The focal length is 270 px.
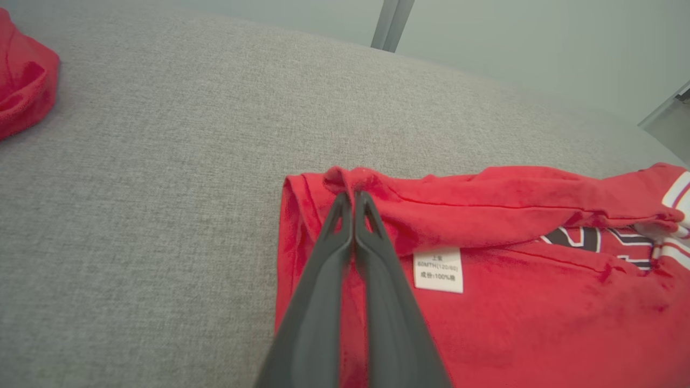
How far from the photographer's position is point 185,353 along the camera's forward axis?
0.334ft

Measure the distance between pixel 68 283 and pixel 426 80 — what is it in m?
0.335

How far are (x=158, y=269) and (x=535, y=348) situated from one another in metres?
0.190

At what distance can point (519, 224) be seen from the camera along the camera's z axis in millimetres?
160

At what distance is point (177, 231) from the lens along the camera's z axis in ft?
0.416

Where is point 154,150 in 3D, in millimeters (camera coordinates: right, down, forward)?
(-111, -21, 151)

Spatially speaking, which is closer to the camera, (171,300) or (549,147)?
(171,300)

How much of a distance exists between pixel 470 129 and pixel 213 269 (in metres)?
0.242

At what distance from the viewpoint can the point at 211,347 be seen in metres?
0.105

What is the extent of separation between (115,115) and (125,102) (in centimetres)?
1.4

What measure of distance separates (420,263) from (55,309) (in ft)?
0.527

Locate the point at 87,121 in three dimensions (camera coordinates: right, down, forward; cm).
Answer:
(-15.6, -3.9, 15.2)

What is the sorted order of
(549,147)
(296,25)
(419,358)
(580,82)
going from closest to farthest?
(419,358), (549,147), (296,25), (580,82)

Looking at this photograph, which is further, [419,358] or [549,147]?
[549,147]

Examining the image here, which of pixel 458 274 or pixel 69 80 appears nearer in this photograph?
pixel 458 274

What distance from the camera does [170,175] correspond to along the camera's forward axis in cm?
14.3

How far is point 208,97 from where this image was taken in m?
0.189

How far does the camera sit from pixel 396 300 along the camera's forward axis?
0.063m

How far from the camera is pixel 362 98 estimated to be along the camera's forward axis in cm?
23.7

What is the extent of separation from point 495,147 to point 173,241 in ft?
0.841

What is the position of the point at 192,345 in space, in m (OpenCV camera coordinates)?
(-0.062, 0.065, 0.104)

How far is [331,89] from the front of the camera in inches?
9.24

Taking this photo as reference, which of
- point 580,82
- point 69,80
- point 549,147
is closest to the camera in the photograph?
point 69,80
